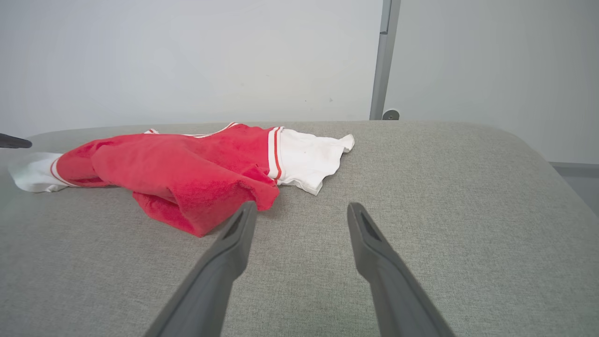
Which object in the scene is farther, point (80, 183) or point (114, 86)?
point (114, 86)

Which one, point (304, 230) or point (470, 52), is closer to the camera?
point (304, 230)

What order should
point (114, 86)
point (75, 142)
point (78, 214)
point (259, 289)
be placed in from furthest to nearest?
point (114, 86)
point (75, 142)
point (78, 214)
point (259, 289)

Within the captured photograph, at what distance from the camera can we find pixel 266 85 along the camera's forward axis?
580mm

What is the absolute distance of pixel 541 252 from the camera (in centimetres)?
20.4

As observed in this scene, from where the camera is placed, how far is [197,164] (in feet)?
0.692

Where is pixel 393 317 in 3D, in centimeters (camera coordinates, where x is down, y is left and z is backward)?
(4.2, -2.7, -6.3)

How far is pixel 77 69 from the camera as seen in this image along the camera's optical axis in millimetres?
594

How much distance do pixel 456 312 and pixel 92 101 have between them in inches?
36.19

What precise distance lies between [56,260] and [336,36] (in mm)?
567

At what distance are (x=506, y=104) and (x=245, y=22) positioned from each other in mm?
691

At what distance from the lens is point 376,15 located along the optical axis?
1.489 feet

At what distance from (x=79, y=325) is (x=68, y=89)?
0.743m

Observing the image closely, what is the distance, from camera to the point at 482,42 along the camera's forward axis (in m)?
0.514

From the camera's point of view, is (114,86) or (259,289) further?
(114,86)

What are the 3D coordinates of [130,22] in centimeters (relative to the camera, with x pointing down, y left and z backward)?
(-32.7, 37.9, -50.6)

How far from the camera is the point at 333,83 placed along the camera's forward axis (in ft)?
1.825

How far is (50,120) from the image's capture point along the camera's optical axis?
71.7 centimetres

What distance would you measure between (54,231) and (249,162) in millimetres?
242

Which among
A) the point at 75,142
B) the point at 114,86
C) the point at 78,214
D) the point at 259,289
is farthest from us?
the point at 114,86

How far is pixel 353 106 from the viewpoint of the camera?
1.930ft

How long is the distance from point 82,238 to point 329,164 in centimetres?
29.3

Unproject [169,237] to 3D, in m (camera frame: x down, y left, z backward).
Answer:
(0.073, 0.134, -0.239)
